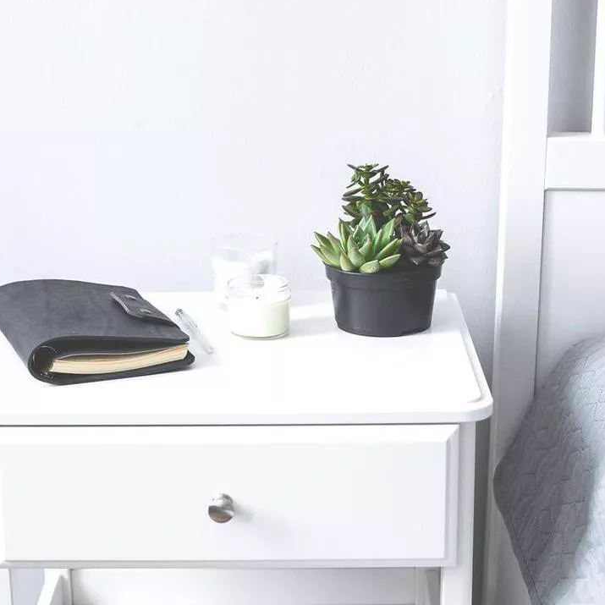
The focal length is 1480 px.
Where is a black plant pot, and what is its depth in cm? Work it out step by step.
Pixel: (384, 300)
Edge pixels: (333, 302), (434, 298)
Apparent size = √((434 − 333)² + (302 − 298)²) = 101 px
Real size ≈ 10.8 cm
Depth = focal length × real size / apparent size = 1480 × 10.8 / 101 = 158.3 cm
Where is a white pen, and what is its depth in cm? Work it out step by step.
Pixel: (194, 330)
Edge pixels: (177, 309), (212, 353)
Apparent size = √((212 − 177)² + (353 − 309)²) = 56 px
Real size ≈ 6.1 cm
Depth = focal length × real size / apparent size = 1480 × 6.1 / 56 = 161.2 cm
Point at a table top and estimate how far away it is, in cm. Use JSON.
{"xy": [259, 375], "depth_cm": 150.0}
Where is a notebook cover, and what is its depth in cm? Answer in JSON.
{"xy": [79, 325], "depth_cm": 149.6}
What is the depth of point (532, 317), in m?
1.76
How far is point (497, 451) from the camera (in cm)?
179.7
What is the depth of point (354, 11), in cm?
177.7
